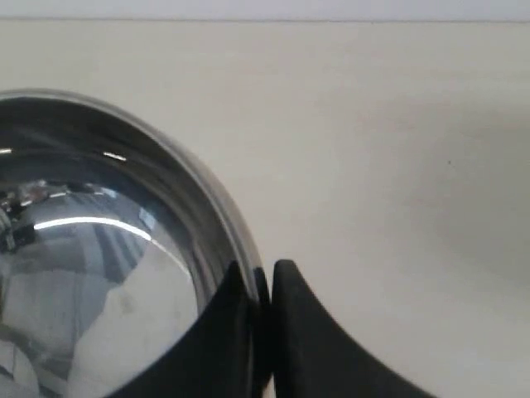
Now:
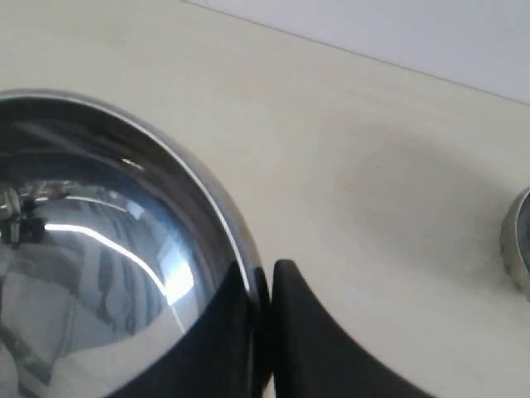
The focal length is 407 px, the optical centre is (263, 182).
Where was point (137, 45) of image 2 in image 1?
[104, 80]
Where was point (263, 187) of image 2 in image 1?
[298, 225]
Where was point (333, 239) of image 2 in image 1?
[415, 279]
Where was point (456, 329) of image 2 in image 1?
out of view
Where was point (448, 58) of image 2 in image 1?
out of view
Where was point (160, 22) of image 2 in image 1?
[126, 46]
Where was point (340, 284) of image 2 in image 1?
[444, 347]
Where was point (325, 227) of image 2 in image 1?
[399, 264]
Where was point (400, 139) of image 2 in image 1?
[474, 113]
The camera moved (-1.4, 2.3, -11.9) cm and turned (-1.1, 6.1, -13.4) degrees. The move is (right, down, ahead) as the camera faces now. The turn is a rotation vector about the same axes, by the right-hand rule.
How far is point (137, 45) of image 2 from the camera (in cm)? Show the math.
Match in image 1: (104, 80)
Lens distortion: small
Without the rotation = (104, 80) rotated by (1.1, -6.1, 13.4) degrees = (82, 26)
Parallax in x = 82 − 137 = -55 px
Pixels from centre = 82 − 263 = -181 px
Depth = (focal length × move right − pixels from centre × move ahead) ÷ parallax = (407 × (-1.4) − (-181) × (-11.9)) ÷ (-55) = (-569.8 − 2153.9) ÷ (-55) = -2723.7 ÷ (-55) = 49.5 cm
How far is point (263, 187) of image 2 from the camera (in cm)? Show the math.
Match in image 1: (298, 225)
Lens distortion: small
Without the rotation = (298, 225) rotated by (1.1, -6.1, 13.4) degrees = (245, 219)
Parallax in y = 219 − 187 = 32 px
Pixels from centre = 219 − 182 = 37 px
Depth = (focal length × move down − pixels from centre × move ahead) ÷ parallax = (407 × 2.3 − 37 × (-11.9)) ÷ 32 = (936.1 − (-440.3)) ÷ 32 = 1376.4 ÷ 32 = 43.0 cm
